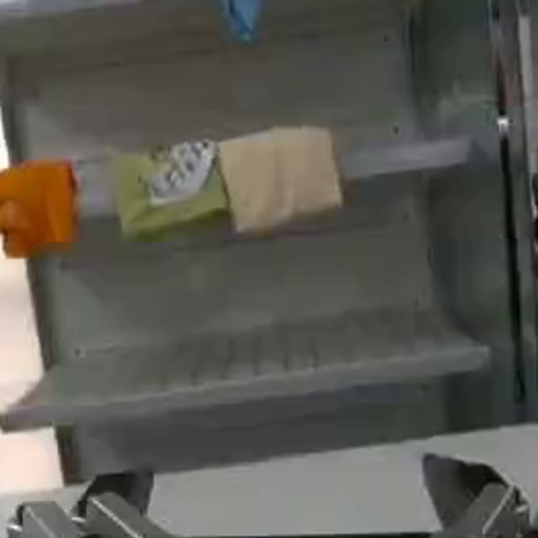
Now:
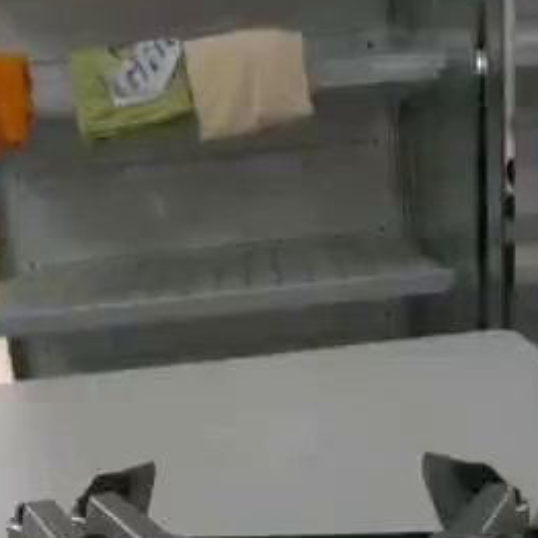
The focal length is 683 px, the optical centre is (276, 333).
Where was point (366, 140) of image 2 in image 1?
[397, 220]
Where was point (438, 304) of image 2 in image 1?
[475, 381]
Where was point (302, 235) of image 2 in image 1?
[338, 313]
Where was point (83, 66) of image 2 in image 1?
[124, 170]
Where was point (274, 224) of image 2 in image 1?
[310, 304]
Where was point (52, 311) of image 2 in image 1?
[98, 400]
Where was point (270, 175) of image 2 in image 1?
[304, 257]
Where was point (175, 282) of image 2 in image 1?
[215, 367]
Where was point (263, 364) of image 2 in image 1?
[303, 463]
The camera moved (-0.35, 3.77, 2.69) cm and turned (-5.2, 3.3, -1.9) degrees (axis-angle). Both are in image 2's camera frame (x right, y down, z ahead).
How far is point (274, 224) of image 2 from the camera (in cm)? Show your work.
Match in image 1: (310, 304)
Lens distortion: small
With the camera's turn undone = (310, 304) rotated by (5.2, -3.3, 1.9) degrees = (273, 242)
Parallax in y = 242 − 224 = 18 px
Pixels from centre = 242 − 333 = -91 px
Depth = (focal length × move down − pixels from centre × move ahead) ÷ parallax = (683 × 3.77 − (-91) × 2.69) ÷ 18 = (2574.91 − (-244.79)) ÷ 18 = 2819.7 ÷ 18 = 156.6 cm
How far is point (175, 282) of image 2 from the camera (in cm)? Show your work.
Match in image 1: (215, 367)
Lens distortion: small
With the camera's turn undone = (215, 367) rotated by (5.2, -3.3, 1.9) degrees = (175, 302)
Parallax in y = 302 − 282 = 20 px
Pixels from centre = 302 − 333 = -31 px
Depth = (focal length × move down − pixels from centre × move ahead) ÷ parallax = (683 × 3.77 − (-31) × 2.69) ÷ 20 = (2574.91 − (-83.39)) ÷ 20 = 2658.3 ÷ 20 = 132.9 cm
